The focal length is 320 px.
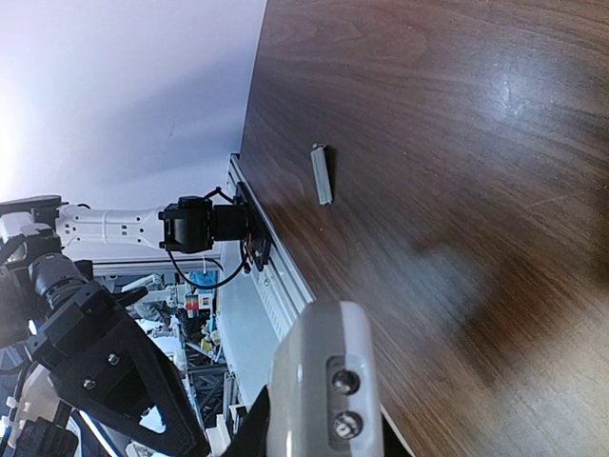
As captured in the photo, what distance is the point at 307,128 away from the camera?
359 millimetres

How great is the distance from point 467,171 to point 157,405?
21.3cm

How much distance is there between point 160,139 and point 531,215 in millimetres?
654

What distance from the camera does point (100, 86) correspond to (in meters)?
0.492

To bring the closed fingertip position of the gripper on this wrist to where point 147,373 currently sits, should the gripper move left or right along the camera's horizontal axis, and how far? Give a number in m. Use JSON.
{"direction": "left", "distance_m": 0.086}

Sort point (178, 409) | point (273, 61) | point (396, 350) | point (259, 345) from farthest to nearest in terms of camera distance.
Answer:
point (259, 345), point (273, 61), point (396, 350), point (178, 409)

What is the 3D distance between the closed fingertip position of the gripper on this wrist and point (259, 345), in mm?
503

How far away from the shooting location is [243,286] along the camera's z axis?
64.0 centimetres

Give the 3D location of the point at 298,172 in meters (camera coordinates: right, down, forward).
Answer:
(-0.013, -0.064, 0.383)

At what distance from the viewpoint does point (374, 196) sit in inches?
10.02

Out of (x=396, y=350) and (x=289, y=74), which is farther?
(x=289, y=74)

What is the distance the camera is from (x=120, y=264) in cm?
71.7

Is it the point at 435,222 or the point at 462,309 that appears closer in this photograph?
the point at 462,309

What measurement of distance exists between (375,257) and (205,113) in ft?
1.672

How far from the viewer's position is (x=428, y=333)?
0.665 ft

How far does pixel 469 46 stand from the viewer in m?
0.158

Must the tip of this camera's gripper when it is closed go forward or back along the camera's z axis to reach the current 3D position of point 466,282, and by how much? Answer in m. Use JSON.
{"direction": "forward", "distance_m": 0.083}

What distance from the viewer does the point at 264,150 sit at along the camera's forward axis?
49.9 cm

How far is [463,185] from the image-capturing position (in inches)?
6.90

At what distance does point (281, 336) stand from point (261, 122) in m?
0.339

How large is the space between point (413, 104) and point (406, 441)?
10.25 inches

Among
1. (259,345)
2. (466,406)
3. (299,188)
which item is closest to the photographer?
(466,406)

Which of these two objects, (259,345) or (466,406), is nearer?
(466,406)

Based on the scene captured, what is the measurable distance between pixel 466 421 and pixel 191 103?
65.4cm

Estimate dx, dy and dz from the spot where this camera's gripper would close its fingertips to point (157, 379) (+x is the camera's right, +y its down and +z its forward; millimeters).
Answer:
(-81, 25, 50)

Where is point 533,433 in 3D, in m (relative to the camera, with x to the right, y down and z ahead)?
(0.123, 0.113, 0.122)

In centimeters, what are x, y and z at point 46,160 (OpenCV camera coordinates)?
(-56.3, -14.2, 52.1)
